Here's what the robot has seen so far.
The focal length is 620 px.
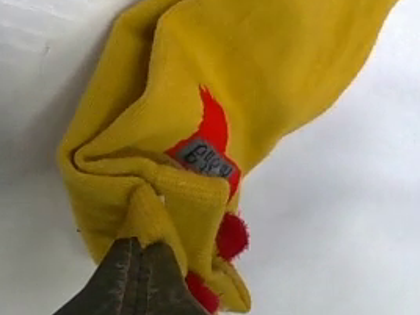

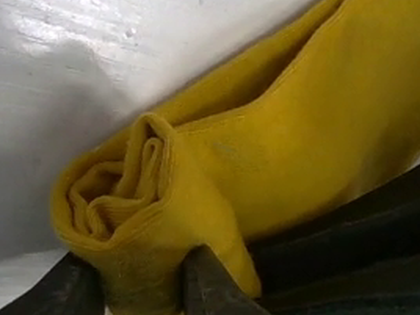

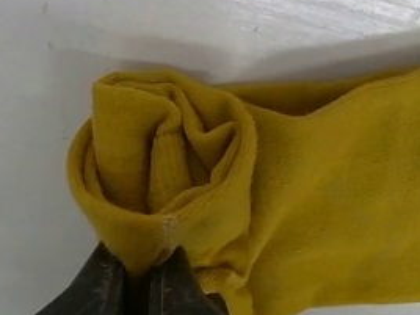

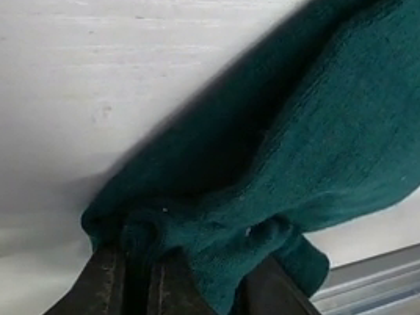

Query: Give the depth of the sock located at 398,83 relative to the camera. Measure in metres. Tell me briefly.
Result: Around 0.140 m.
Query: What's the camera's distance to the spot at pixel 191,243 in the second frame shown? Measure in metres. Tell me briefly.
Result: I'd estimate 0.136 m.
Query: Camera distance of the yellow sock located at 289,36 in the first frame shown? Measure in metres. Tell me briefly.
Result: The yellow sock located at 289,36 in the first frame shown sits about 0.173 m away.
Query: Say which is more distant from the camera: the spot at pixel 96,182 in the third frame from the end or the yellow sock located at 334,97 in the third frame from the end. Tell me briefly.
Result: The yellow sock located at 334,97 in the third frame from the end is farther.
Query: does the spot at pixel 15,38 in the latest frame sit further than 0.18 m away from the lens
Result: No
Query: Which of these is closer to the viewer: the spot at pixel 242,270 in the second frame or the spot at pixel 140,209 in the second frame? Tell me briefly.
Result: The spot at pixel 140,209 in the second frame is nearer the lens.
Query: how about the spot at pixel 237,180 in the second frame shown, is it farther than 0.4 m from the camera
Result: No
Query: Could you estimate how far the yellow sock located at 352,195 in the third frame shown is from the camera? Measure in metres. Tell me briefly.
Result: 0.170 m.
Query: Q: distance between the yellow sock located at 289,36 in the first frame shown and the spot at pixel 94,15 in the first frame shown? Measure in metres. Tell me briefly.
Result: 0.055 m or so.
